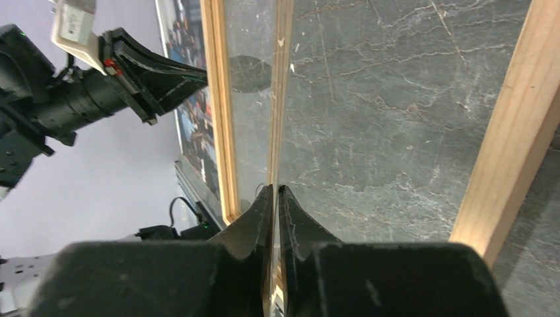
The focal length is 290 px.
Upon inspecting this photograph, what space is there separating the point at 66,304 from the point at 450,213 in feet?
0.557

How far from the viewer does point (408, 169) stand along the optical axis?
16.9 centimetres

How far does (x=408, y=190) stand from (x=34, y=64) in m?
0.382

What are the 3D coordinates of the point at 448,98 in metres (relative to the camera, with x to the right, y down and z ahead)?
(0.084, -0.030, 0.139)

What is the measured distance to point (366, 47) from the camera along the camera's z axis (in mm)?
173

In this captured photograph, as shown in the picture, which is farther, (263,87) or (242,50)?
(242,50)

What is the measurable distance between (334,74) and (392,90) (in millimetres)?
50

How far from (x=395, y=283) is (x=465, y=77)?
134mm

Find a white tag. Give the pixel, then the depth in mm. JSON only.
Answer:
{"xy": [74, 23], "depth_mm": 263}

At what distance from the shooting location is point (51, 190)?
0.707m

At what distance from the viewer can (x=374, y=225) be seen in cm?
20.5

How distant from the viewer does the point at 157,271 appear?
0.104 ft

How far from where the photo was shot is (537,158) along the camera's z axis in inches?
4.38

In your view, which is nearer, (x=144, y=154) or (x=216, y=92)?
(x=216, y=92)

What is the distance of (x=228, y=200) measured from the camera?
0.438 metres

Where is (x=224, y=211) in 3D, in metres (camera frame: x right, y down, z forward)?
(-0.085, 0.082, 0.447)

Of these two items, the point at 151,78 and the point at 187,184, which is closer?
the point at 151,78

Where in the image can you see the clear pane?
(251,99)

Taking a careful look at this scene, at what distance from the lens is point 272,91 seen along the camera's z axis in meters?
0.279
